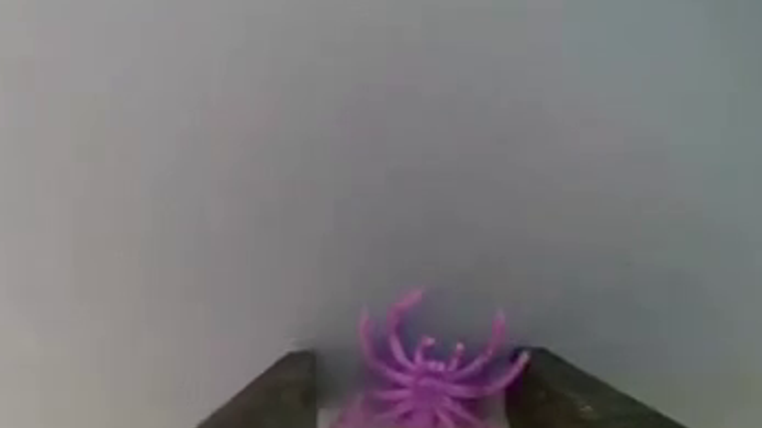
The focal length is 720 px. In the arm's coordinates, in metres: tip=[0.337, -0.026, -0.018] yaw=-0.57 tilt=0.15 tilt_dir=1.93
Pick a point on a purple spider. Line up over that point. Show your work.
Purple spider: pixel (427, 396)
Going straight down, the gripper lands at: (417, 395)
Error right in the image ≈ 0.001 m
Error up in the image ≈ 0.006 m
Image right, in the arm's axes = (cos(yaw), sin(yaw)) = (cos(-0.57), sin(-0.57)) = (0.842, -0.540)
Image up, in the arm's axes = (-sin(yaw), cos(yaw)) = (0.540, 0.842)
Move = error right × image right + error up × image up = 0.001 × (0.842, -0.540) + 0.006 × (0.540, 0.842) = (0.004, 0.005) m
Goal = tip + move = (0.337, -0.026) + (0.004, 0.005) = (0.341, -0.021) m
Distance to move = √(0.004² + 0.005²) = 0.006 m
Lined up before moving (within 0.02 m)? 0.006 < 0.02, so yes
